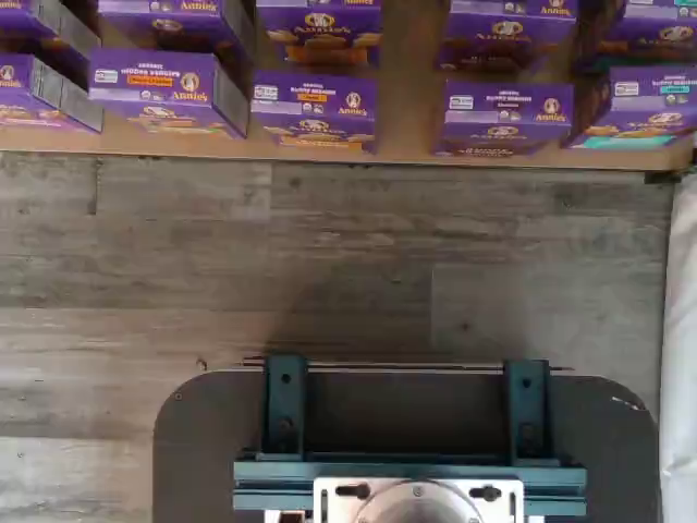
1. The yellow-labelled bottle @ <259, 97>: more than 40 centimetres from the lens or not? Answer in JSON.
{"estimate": null}
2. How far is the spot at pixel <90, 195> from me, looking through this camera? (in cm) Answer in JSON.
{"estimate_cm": 102}
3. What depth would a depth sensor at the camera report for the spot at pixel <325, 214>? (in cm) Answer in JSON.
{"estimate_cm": 100}
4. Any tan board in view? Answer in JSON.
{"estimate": true}
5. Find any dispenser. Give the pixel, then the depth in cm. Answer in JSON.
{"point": null, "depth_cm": null}
